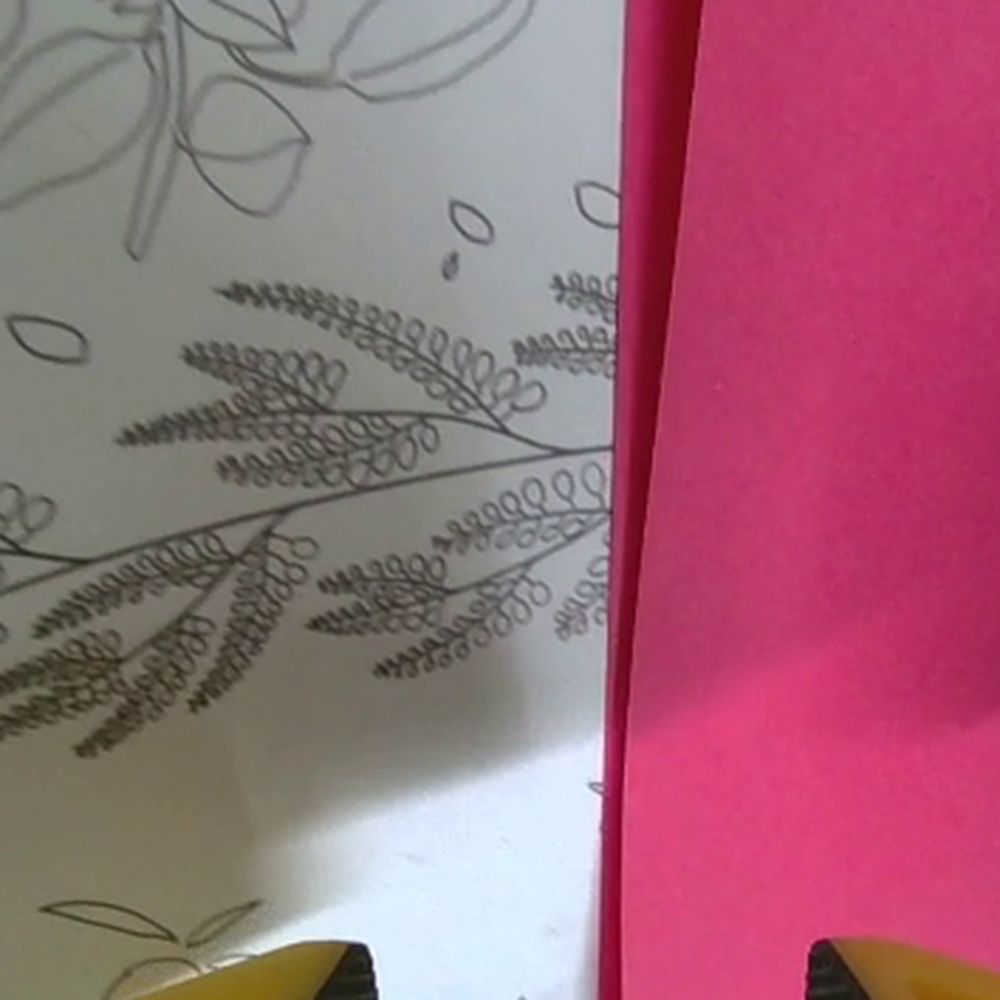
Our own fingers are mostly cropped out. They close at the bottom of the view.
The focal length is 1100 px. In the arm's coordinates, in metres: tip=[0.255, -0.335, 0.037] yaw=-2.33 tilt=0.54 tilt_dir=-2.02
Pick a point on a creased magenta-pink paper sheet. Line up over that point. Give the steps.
Creased magenta-pink paper sheet: pixel (992, 137)
Going straight down, the gripper lands at: (484, 868)
Offset right in the image ≈ 0.061 m
Offset up in the image ≈ 0.071 m
Image right, in the arm's axes = (cos(yaw), sin(yaw)) = (cos(-2.33), sin(-2.33)) = (-0.688, -0.725)
Image up, in the arm's axes = (-sin(yaw), cos(yaw)) = (0.725, -0.688)
Move = offset right · image right + offset up · image up = 0.061 · (-0.688, -0.725) + 0.071 · (0.725, -0.688) = (0.010, -0.093) m
Target = tip + move = (0.255, -0.335) + (0.010, -0.093) = (0.265, -0.428) m
Length of the move = √(0.010² + (-0.093)²) = 0.094 m
Lined up already (within 0.02 m)? 0.094 ≥ 0.02, so no
